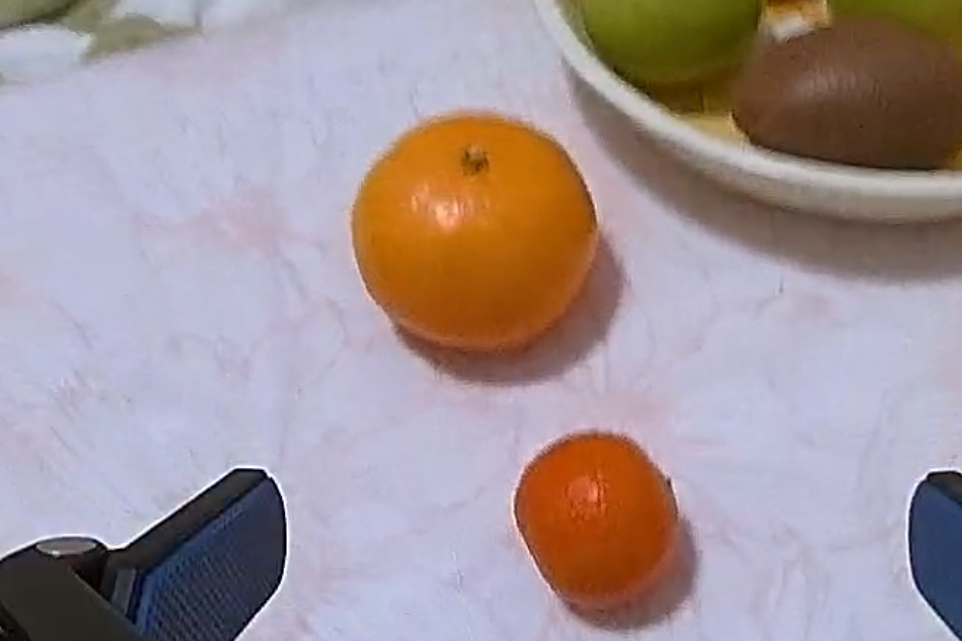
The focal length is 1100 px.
If the photo is cropped starting at the lower edge, would the small mandarin at <594, 520> be removed before the large orange at <474, 230>?
=> yes
Compared with panning left, does panning the camera right carry less or more chance of the cream bowl at <869, 193> blocking the middle of the view?
=> more
